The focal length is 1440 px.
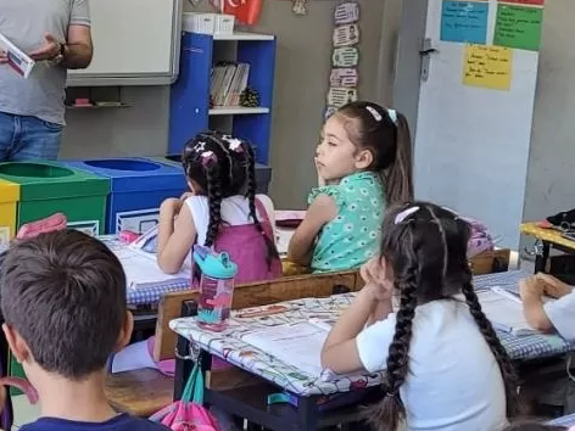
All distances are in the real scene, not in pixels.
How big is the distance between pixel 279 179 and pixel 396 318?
464 cm

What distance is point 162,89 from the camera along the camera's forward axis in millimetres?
6715

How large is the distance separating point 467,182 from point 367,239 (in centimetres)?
377

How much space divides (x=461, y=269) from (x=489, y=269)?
1.29 meters

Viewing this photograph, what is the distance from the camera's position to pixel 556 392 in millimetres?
3724

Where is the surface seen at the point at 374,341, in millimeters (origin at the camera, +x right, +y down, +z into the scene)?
(169, 245, 2797)

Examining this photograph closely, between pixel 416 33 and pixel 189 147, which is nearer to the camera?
pixel 189 147

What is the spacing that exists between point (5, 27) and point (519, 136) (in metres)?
3.01

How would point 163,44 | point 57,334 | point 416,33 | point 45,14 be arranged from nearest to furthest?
point 57,334
point 45,14
point 163,44
point 416,33

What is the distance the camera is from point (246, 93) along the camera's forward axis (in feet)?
22.6

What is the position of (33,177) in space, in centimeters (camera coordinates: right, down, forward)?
(-90, -14, 505)

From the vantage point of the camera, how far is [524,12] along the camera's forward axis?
7201mm

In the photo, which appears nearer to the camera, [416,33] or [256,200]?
[256,200]

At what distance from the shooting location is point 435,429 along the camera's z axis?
9.20ft

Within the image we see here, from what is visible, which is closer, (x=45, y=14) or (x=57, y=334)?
(x=57, y=334)

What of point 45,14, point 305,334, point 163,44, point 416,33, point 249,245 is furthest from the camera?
point 416,33

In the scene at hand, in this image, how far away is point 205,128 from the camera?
6.63 m

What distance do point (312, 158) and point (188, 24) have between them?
4.01 ft

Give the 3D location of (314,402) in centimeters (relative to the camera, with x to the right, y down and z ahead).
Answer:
(6, 39, 300)

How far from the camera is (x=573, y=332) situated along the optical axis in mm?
3333

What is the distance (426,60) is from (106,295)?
19.3 ft

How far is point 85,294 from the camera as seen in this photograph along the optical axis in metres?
1.98

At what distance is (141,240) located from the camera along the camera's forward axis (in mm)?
4022
